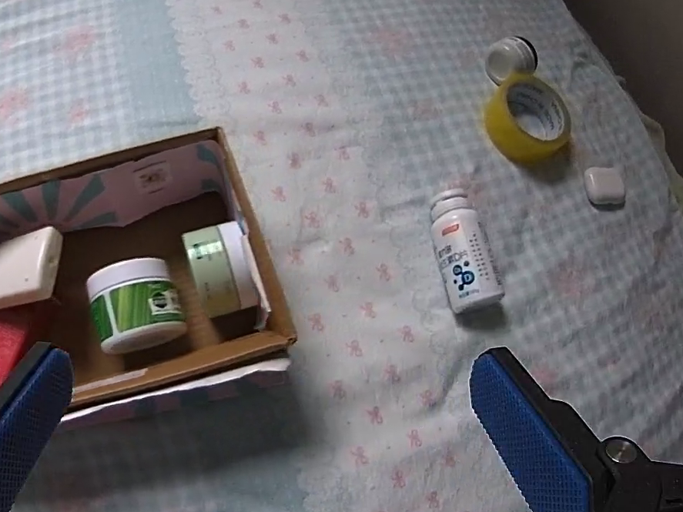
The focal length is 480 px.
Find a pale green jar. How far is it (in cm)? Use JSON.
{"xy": [219, 269], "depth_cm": 34.7}
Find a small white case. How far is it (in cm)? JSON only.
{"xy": [602, 188], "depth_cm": 44.3}
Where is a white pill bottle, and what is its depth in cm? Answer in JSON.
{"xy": [465, 262], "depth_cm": 38.7}
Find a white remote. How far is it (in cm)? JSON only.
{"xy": [0, 273], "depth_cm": 34.1}
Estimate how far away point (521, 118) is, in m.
0.482
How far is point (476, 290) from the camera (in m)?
0.378
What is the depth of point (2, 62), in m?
0.501
